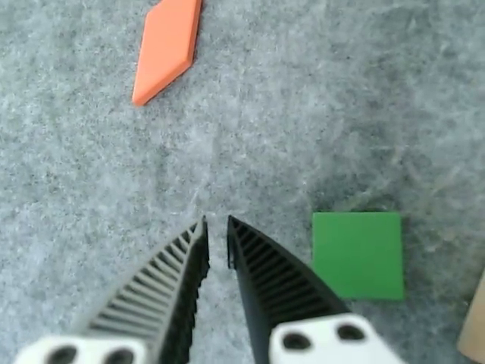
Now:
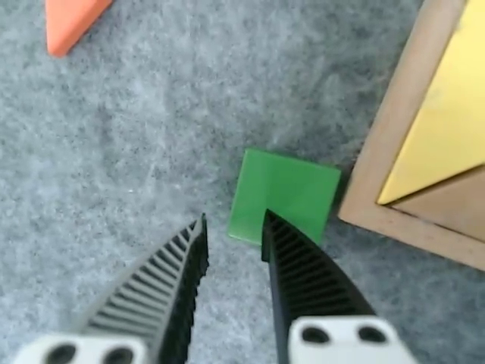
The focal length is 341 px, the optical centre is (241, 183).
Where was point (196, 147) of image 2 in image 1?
[233, 183]
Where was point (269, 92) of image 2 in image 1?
[297, 145]
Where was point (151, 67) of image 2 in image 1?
[205, 118]
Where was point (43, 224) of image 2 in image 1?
[95, 238]
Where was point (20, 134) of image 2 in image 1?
[94, 162]
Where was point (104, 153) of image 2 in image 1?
[157, 182]
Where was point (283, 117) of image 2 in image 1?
[307, 164]
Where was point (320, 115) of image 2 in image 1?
[338, 165]
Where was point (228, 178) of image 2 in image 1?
[257, 211]
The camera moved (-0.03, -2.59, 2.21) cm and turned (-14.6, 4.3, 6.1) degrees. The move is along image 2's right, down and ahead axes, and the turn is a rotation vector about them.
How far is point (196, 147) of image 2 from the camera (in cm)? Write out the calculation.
In image 1: (233, 183)
Lens distortion: small
With the camera's turn undone = (233, 183) rotated by (14.6, -4.3, -6.1) degrees = (202, 96)
Disparity in y = 96 - 147 = -51 px
Pixels from centre = 96 - 183 = -87 px
Depth = (focal length * move down - pixels from centre * move ahead) / disparity = (341 * (-2.59) - (-87) * 2.21) / (-51) = (-883.19 - (-192.27)) / (-51) = -690.92 / (-51) = 13.5 cm
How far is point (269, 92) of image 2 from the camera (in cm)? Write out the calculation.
In image 1: (297, 145)
Lens distortion: small
With the camera's turn undone = (297, 145) rotated by (14.6, -4.3, -6.1) degrees = (264, 48)
Disparity in y = 48 - 92 = -44 px
Pixels from centre = 48 - 183 = -135 px
Depth = (focal length * move down - pixels from centre * move ahead) / disparity = (341 * (-2.59) - (-135) * 2.21) / (-44) = (-883.19 - (-298.35)) / (-44) = -584.84 / (-44) = 13.3 cm
